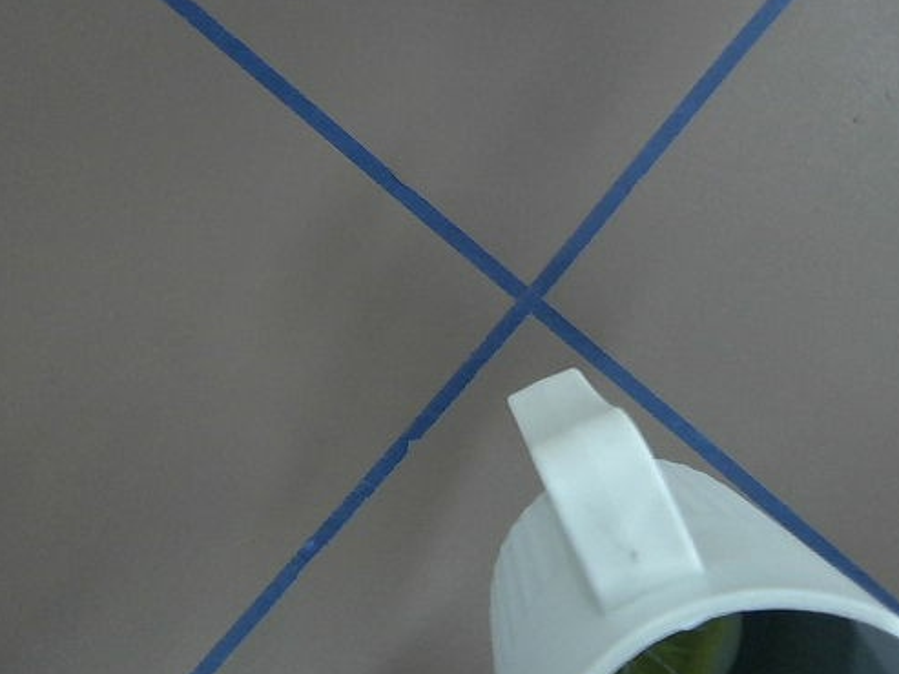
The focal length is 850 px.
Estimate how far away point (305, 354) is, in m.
0.46
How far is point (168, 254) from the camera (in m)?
0.45
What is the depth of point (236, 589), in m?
0.48
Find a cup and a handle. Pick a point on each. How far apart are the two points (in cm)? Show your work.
Cup: pixel (635, 551), depth ≈ 14.5 cm
Handle: pixel (599, 470), depth ≈ 15.2 cm
Offset in the image plane ≈ 1.4 cm
Depth offset = 15.2 − 14.5 = 0.7 cm
Total distance = √(offset in the image plane² + depth offset²) = √(1.4² + 0.7²) = 1.6 cm
